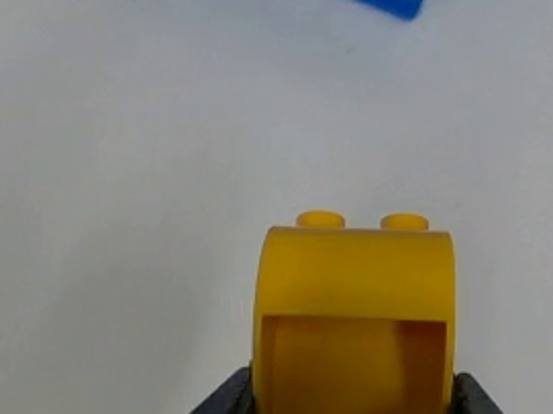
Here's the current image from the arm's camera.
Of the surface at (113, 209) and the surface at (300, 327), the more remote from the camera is the surface at (113, 209).
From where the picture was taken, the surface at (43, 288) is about 15.0 inches away.
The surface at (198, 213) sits 16.1 inches from the camera.
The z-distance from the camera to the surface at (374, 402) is 5.1 inches.
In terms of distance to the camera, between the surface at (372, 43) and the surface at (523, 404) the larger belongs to the surface at (372, 43).
